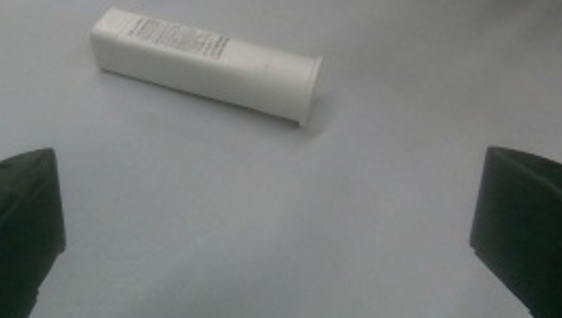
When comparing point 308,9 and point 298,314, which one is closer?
point 298,314

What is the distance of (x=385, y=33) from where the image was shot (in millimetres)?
230

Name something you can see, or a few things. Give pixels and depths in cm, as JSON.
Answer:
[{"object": "white tube", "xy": [206, 65], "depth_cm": 16.8}]

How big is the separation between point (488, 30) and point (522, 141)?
0.074 metres

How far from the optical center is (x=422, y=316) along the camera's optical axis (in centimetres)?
14.5

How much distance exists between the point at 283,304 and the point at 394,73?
11.9cm

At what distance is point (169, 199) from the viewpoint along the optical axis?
153mm

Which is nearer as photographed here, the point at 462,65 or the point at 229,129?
the point at 229,129

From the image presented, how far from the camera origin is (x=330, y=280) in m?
0.146

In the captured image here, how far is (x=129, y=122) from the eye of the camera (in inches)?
6.70

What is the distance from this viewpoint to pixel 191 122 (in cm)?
17.5

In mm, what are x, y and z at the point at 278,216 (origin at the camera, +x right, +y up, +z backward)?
(-1, -19, -157)

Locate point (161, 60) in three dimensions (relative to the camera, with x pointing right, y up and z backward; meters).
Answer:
(-0.046, 0.037, -0.171)

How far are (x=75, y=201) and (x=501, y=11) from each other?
23.3 cm

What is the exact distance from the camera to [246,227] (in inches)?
5.99

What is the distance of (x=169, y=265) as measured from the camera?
13.9 centimetres

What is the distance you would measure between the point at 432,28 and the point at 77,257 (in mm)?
195

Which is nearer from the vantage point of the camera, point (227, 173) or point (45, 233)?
point (45, 233)
